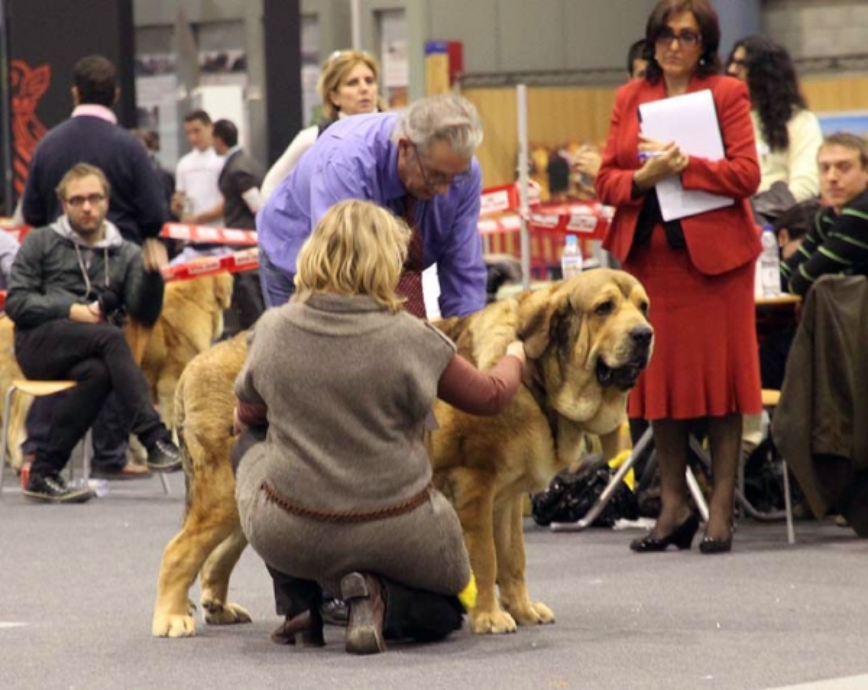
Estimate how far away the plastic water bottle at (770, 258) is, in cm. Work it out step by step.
Endpoints: (766, 227), (770, 298)
True span ≈ 29.3 cm
Apparent span = √((770 - 766)² + (298 - 227)²) = 71 px
Focal length ≈ 3110 px
Distance from the camera = focal length × true span / apparent span = 3110 × 29.3 / 71 = 1283.4 cm
